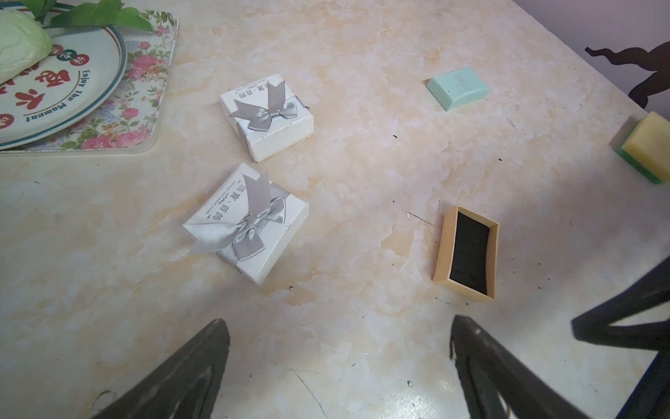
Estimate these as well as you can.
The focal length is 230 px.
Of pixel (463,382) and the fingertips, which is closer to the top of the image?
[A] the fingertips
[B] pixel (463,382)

A

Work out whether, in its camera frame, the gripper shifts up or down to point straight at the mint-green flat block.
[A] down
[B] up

B

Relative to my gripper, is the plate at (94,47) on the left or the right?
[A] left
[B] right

A

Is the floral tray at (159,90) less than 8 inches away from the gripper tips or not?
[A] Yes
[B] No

B

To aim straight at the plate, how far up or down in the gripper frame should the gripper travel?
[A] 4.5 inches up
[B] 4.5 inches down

A

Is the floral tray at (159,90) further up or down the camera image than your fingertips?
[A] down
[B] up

B

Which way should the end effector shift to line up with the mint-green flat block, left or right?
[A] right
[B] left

A

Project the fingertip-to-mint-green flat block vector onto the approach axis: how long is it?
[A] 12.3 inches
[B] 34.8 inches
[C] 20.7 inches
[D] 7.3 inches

A

